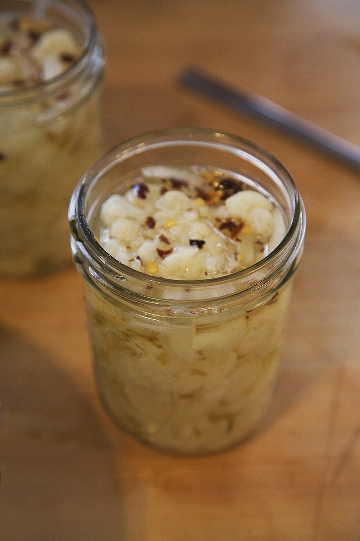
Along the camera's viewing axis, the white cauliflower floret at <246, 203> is 370 mm out.
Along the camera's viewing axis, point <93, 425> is 412 mm out.
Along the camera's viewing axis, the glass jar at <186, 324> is 338 mm out.
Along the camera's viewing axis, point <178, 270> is 347 mm out.
